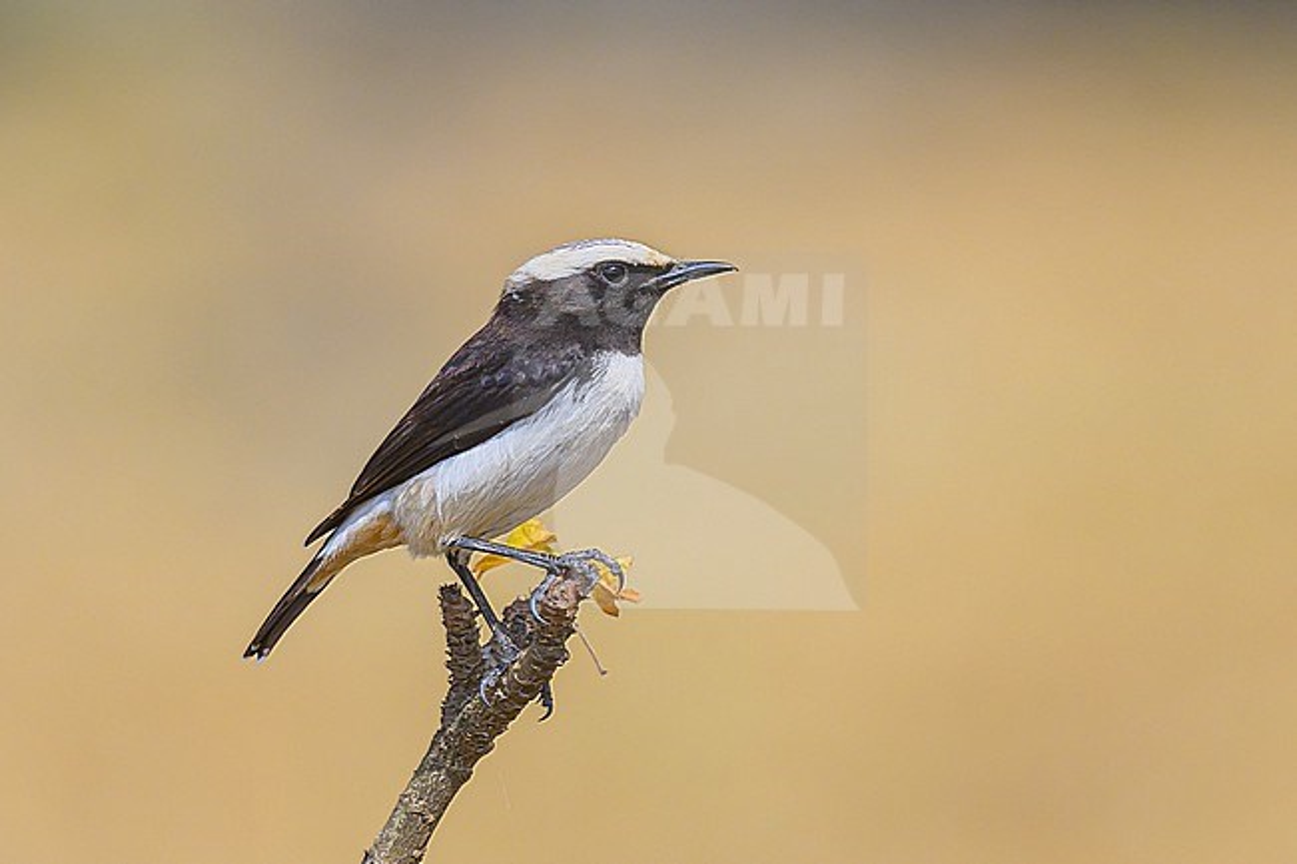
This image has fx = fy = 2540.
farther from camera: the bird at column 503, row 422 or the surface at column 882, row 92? The surface at column 882, row 92 is farther.
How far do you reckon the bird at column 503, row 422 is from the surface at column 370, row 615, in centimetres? About 12.8 centimetres, straight-line.
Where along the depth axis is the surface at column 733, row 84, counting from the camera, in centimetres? Depth: 70.8 centimetres.
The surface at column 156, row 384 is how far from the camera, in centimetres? Around 69.2 centimetres.
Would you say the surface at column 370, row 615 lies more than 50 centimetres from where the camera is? Yes
